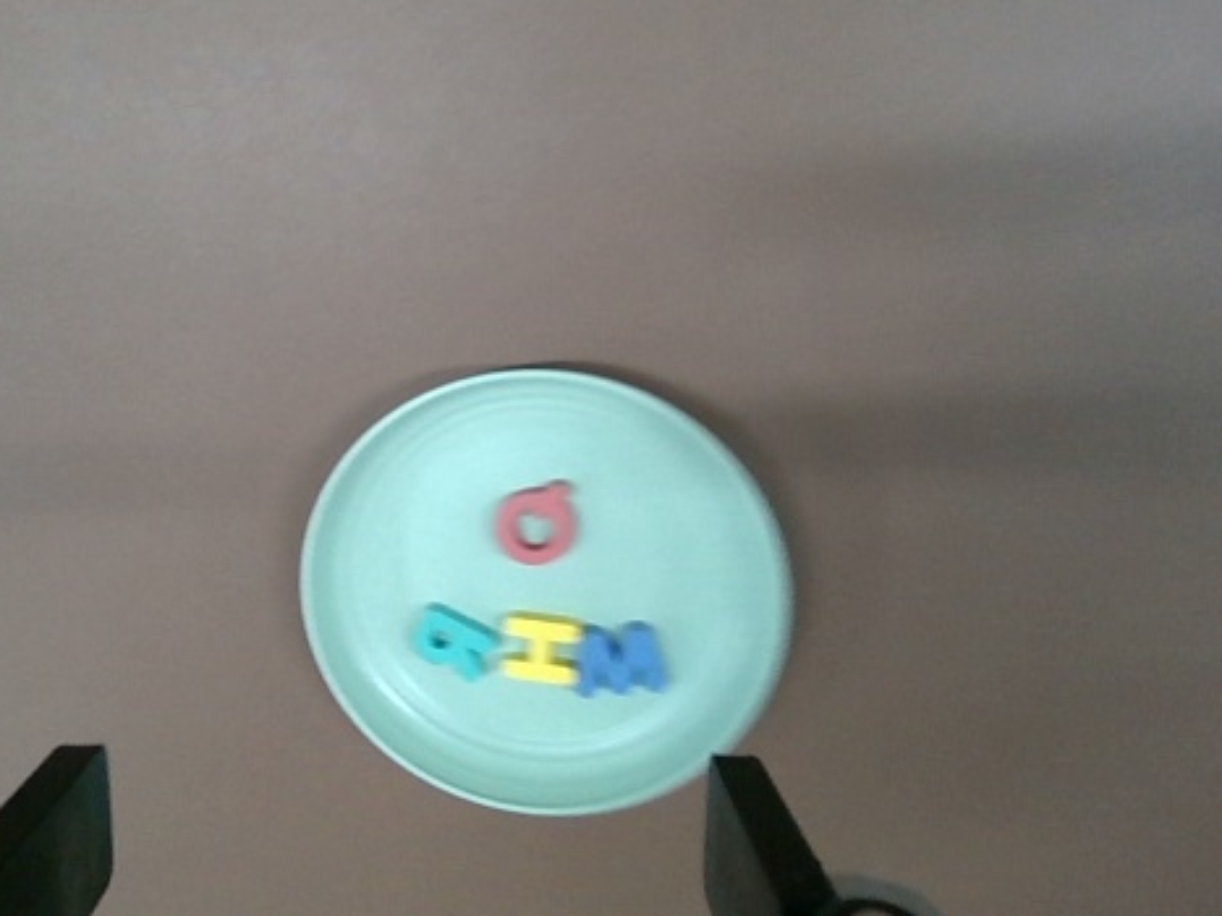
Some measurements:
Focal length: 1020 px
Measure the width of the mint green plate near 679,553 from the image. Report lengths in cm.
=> roughly 20.1 centimetres
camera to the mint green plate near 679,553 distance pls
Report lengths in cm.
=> roughly 42.7 centimetres
